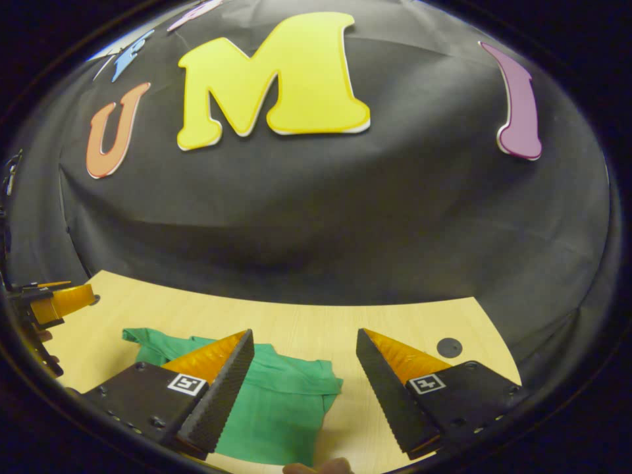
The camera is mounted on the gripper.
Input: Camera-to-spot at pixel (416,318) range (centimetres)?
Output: 34.4 centimetres
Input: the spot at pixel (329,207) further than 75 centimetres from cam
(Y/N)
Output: N
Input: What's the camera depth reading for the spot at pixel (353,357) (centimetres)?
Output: 27.6 centimetres
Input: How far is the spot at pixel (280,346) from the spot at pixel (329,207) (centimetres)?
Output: 26.4 centimetres
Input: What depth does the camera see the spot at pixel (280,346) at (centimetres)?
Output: 29.4 centimetres
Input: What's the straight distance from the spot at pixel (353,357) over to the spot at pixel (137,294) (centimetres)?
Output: 50.2 centimetres
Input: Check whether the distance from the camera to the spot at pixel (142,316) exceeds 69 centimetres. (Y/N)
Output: N
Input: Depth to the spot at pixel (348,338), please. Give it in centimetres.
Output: 31.3 centimetres
